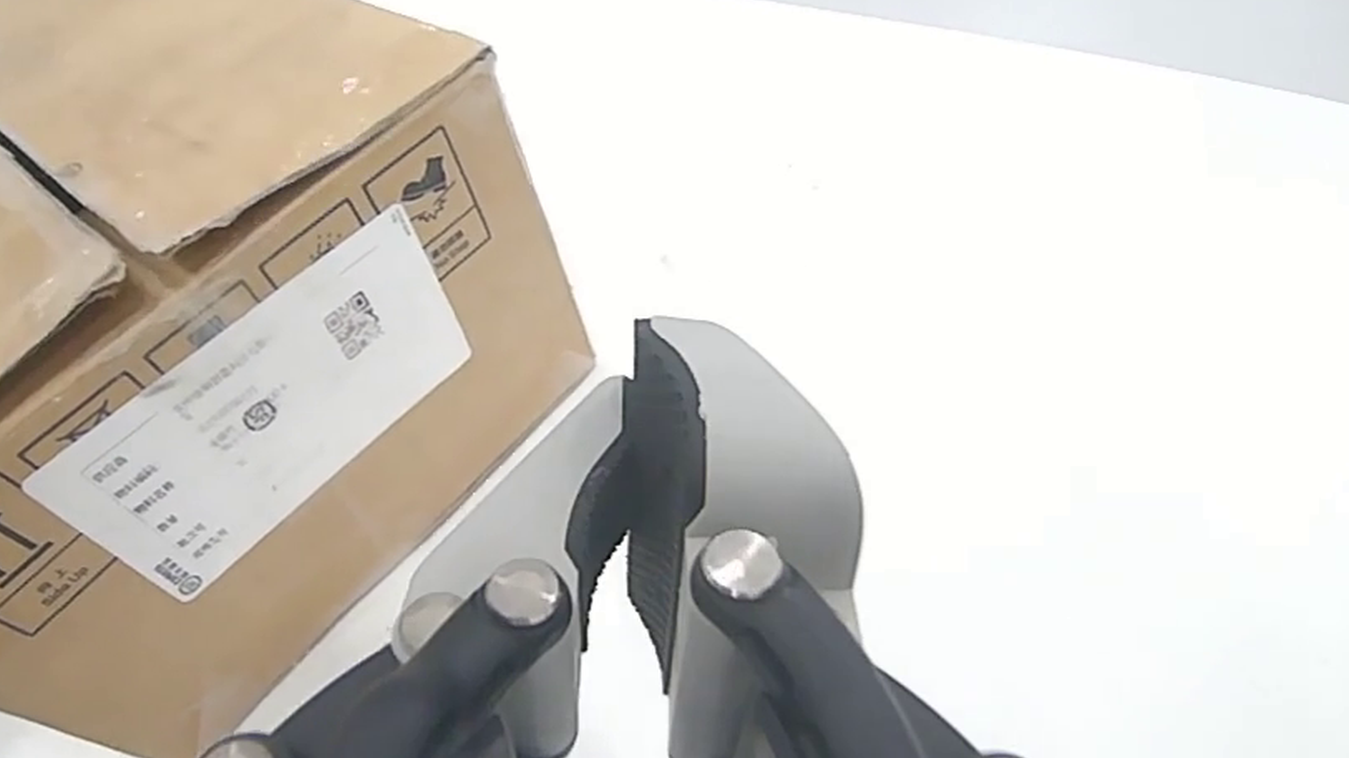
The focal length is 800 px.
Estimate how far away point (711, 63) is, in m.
0.489
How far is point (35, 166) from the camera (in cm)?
25.4
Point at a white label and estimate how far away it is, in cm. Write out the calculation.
Position in the image: (246, 400)
Edges: (101, 545), (442, 289)
Apparent size = sqrt((442 - 101)**2 + (545 - 289)**2) = 426 px
Actual size ~ 12.7 cm
Depth = focal length * actual size / apparent size = 800 * 12.7 / 426 = 23.8 cm
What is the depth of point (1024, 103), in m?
0.419
